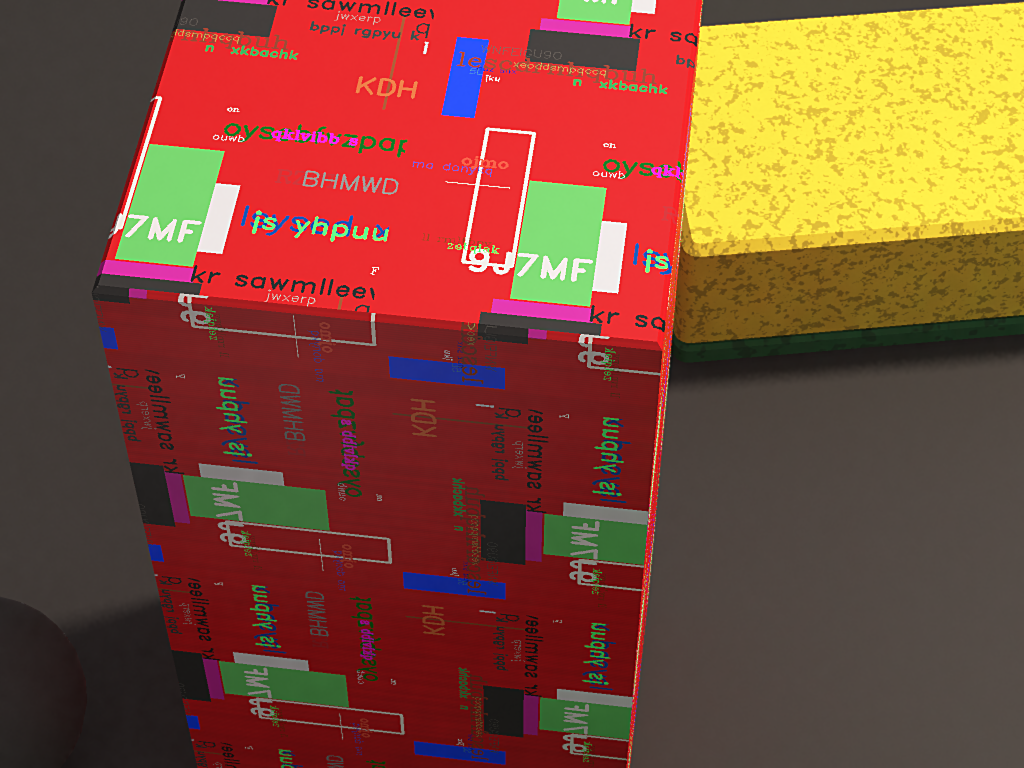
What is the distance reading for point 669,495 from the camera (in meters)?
0.50

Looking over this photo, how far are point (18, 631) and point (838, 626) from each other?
16.5cm

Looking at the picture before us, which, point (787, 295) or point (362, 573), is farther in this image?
point (787, 295)

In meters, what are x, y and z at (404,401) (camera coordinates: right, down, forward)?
(-0.015, 0.002, 0.315)

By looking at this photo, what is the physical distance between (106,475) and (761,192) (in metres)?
0.15

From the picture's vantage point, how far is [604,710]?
1.230 ft

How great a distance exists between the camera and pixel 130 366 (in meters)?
0.32

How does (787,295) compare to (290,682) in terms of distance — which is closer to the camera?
(290,682)

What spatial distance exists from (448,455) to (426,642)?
5.2 centimetres

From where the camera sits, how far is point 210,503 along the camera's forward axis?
34.1 centimetres

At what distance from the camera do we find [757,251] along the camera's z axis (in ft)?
1.60

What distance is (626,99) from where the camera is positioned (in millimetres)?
325

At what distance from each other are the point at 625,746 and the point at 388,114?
0.394 feet

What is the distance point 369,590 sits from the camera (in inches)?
13.97

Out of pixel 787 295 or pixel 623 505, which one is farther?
pixel 787 295

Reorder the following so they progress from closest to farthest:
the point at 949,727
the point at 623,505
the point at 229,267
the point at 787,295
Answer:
1. the point at 229,267
2. the point at 623,505
3. the point at 949,727
4. the point at 787,295

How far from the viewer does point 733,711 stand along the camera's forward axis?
1.522 feet

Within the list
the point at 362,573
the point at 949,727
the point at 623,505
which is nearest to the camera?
the point at 623,505

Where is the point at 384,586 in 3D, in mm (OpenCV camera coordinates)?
(-19, 31, 353)

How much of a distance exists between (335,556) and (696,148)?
18.5 cm

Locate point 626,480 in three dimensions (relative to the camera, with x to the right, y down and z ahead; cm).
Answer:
(1.6, 1.3, 32.3)

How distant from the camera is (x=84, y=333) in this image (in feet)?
1.71
